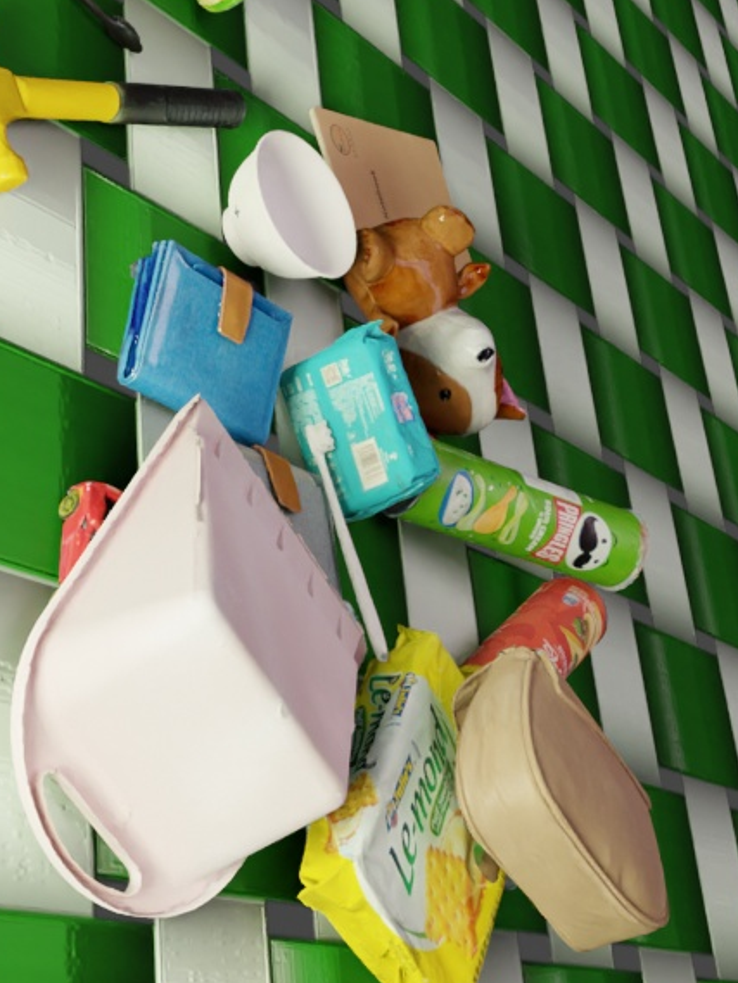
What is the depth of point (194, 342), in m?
1.060
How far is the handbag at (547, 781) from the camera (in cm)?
106.6
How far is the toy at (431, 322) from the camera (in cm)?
129.0
